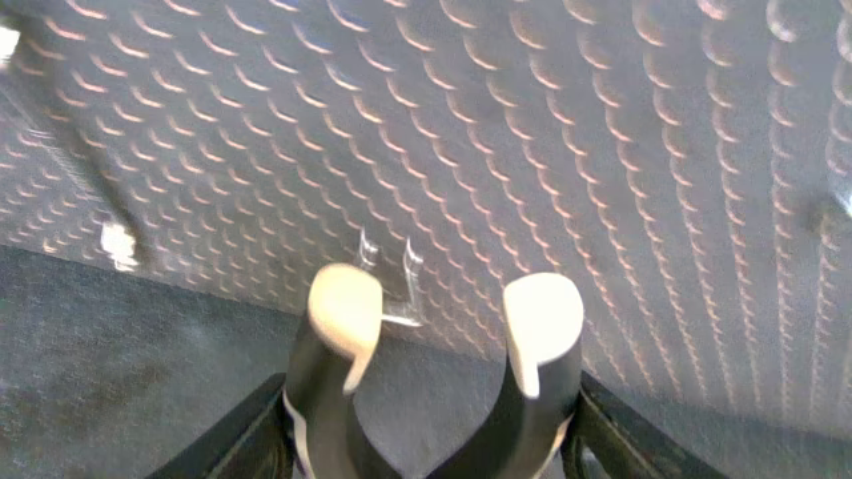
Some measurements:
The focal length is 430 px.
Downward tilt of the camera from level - 60 degrees
